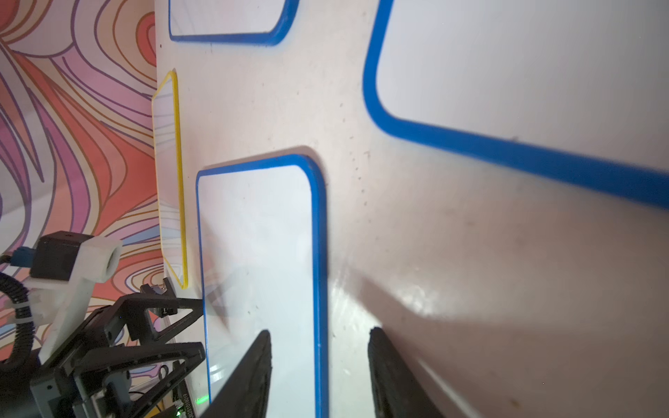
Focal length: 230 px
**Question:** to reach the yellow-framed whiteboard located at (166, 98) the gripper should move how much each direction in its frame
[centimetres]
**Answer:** left by 24.6 centimetres; up by 7.0 centimetres; forward by 33.1 centimetres

